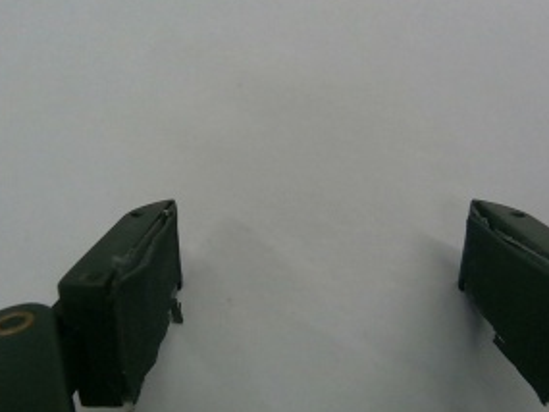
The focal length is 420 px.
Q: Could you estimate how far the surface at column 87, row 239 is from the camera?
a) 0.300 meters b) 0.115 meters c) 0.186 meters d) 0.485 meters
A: b) 0.115 meters
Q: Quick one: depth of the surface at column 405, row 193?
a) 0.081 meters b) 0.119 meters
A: b) 0.119 meters
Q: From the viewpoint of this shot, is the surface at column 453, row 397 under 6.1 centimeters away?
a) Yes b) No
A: b) No
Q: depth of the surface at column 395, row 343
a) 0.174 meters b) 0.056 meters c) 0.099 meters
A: c) 0.099 meters
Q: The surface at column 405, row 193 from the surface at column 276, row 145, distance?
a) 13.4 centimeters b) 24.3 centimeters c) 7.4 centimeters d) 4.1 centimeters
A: d) 4.1 centimeters
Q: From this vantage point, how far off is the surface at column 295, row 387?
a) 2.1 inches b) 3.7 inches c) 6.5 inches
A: b) 3.7 inches
